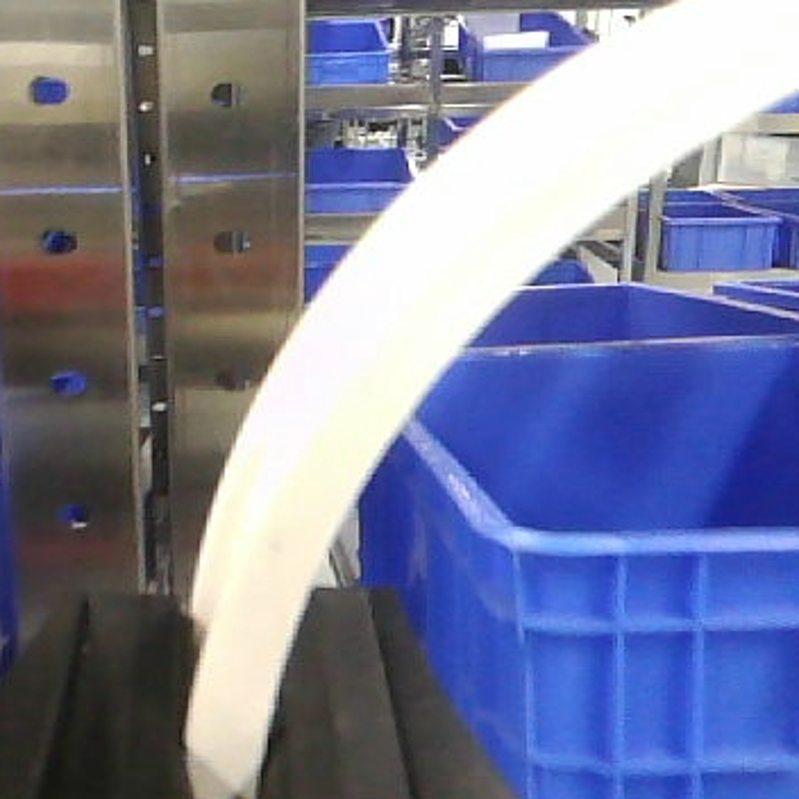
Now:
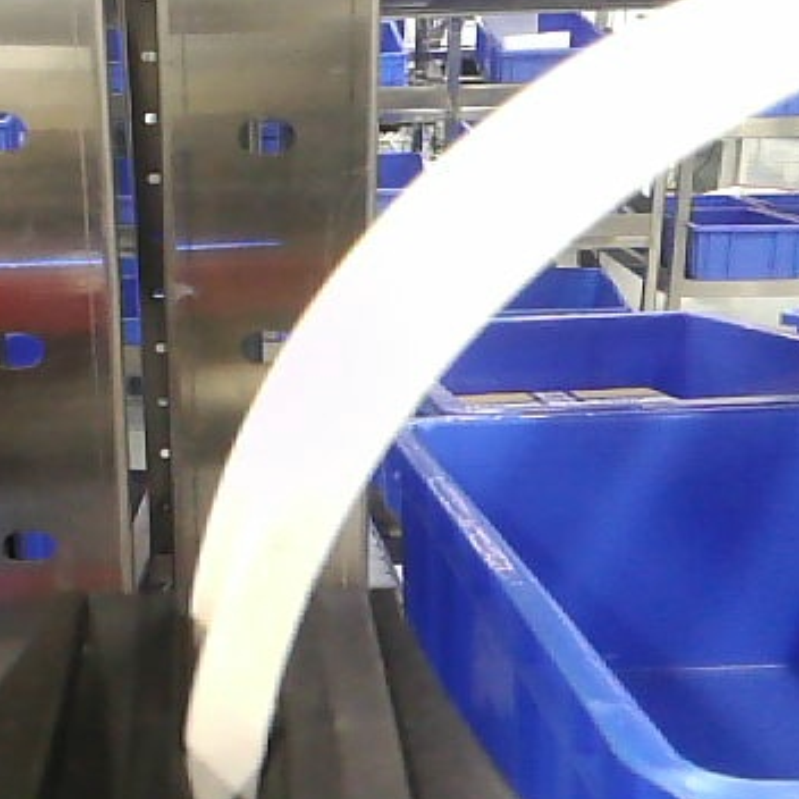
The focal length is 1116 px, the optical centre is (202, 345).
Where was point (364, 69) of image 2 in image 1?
[299, 47]
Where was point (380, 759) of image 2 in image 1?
on the gripper
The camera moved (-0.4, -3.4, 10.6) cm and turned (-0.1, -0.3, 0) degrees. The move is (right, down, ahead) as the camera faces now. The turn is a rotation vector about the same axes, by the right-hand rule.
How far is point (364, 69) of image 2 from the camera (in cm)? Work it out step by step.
Same point in image 1: (299, 47)
Lens distortion: small
With the camera's turn undone = (299, 47) rotated by (0.1, 0.3, 0) degrees = (305, 45)
Shift in x = 305 - 364 = -59 px
Pixels from centre = 305 - 202 = 103 px
Depth = (focal length * move right - pixels from centre * move ahead) / shift = (1116 * (-0.4) - 103 * 10.6) / (-59) = (-446.4 - 1091.8) / (-59) = -1538.2 / (-59) = 26.1 cm
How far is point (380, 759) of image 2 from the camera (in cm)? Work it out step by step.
Same point in image 1: it moves with the camera, so can't triangulate
Depth by eye: about 8.5 cm
